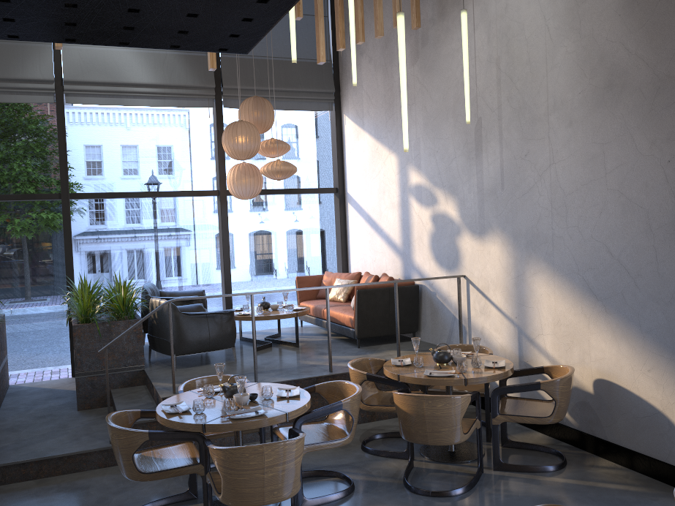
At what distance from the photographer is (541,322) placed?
591cm

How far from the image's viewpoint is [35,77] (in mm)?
8131

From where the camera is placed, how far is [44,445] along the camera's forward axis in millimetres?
5655

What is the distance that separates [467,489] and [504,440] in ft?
3.34

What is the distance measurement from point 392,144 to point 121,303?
12.6 feet

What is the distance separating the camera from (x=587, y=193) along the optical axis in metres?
5.30

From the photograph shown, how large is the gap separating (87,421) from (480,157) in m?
4.72

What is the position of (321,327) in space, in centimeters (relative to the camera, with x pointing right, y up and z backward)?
(-23, -108, -933)

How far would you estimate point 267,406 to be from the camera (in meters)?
4.48

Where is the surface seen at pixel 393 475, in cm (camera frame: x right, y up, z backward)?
(44, -175, -511)

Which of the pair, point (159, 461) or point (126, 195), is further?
point (126, 195)

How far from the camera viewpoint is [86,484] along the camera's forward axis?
5.20 meters

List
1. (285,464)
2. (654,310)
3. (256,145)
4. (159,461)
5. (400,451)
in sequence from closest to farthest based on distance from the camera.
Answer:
(285,464)
(159,461)
(654,310)
(400,451)
(256,145)

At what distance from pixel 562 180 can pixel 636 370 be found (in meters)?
1.66

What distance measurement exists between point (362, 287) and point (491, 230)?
174 cm

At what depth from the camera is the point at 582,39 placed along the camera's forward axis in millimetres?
5251

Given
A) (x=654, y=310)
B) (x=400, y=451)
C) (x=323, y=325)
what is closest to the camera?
(x=654, y=310)

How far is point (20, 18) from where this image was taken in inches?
38.6

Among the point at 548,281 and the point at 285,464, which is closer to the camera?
the point at 285,464

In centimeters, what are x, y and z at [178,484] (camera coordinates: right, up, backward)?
(-126, -183, -512)

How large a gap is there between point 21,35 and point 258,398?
3.90 meters

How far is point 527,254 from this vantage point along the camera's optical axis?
19.8ft
